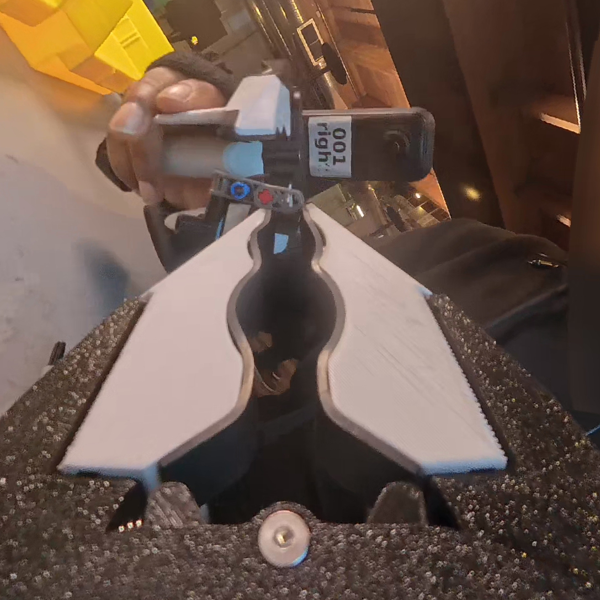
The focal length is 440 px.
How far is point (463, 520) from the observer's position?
6.1 centimetres

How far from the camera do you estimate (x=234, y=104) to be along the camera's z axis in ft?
0.526

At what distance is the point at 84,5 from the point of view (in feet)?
1.082

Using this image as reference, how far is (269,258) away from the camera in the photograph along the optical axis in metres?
0.130

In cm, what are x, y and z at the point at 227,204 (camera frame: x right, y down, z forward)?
(-3.1, -4.2, 18.7)

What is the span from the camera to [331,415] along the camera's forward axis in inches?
2.89

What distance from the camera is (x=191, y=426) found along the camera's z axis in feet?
0.233

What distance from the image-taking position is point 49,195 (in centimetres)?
26.8

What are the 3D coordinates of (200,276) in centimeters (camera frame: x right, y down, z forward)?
(-2.3, -0.6, 10.1)

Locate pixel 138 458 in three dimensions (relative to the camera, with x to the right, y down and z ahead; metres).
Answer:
(-0.023, 0.022, 0.067)

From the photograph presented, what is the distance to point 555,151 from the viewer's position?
13.142 feet

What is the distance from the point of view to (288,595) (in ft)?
0.168
